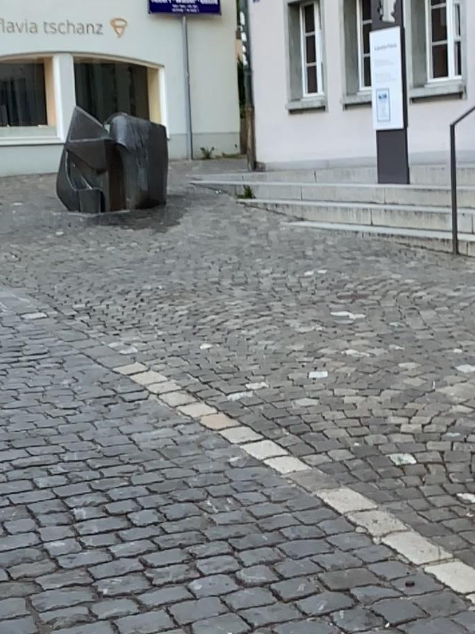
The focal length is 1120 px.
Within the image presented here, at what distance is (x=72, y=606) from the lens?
309 cm

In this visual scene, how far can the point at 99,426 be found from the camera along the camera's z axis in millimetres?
4789

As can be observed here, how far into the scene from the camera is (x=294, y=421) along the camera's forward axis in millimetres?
4677

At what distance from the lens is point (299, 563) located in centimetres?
337

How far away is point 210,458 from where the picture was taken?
4406mm

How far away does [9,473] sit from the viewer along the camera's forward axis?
4205 millimetres

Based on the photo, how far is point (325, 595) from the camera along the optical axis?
3159mm

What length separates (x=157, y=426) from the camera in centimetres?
477
